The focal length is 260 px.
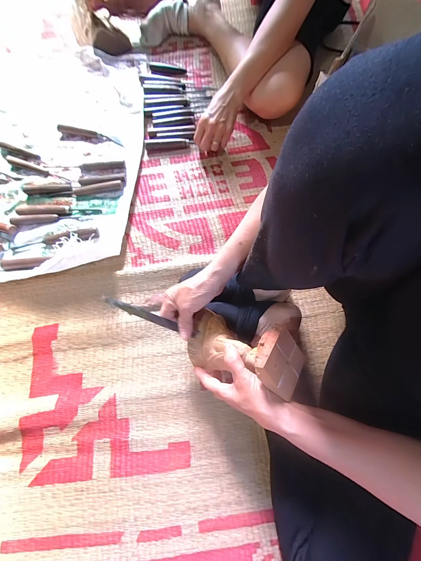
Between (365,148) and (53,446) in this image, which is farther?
(53,446)

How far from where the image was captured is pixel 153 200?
596 mm

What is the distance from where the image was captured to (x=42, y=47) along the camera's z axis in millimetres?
679

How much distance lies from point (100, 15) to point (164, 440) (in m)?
0.985

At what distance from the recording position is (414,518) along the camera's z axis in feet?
0.837

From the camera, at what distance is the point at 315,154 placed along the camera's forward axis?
0.143 m

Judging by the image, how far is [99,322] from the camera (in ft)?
1.682

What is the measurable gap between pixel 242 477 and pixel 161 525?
15.3cm

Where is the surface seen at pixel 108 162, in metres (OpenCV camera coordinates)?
(-0.240, -0.278, 0.600)

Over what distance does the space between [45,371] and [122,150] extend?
516 mm

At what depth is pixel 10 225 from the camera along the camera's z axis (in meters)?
0.544

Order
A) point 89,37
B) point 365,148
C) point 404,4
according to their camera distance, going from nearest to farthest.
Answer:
point 365,148, point 404,4, point 89,37

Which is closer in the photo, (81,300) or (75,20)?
(81,300)

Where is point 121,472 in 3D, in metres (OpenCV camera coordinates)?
(-0.157, 0.337, 0.448)

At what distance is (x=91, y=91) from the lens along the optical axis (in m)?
0.655

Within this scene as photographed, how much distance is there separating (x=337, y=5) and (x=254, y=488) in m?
1.104

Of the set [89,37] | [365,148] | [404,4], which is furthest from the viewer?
[89,37]

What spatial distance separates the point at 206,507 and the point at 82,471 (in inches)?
8.82

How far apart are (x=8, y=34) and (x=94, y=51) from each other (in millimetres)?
237

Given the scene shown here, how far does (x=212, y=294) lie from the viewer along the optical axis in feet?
1.267

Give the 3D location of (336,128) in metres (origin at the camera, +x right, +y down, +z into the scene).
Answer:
(0.066, -0.079, 0.133)

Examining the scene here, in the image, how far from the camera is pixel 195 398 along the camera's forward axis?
482mm

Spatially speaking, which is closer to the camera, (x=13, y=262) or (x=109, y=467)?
(x=109, y=467)
